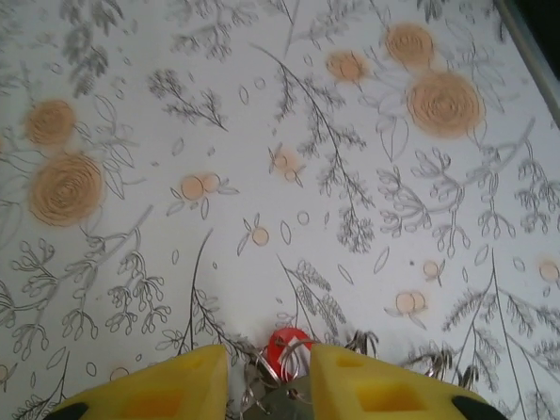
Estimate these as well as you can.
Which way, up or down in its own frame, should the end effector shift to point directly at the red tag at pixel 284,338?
Down

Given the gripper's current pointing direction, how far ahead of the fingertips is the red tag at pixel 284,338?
5.3 centimeters

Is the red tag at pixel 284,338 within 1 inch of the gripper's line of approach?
No

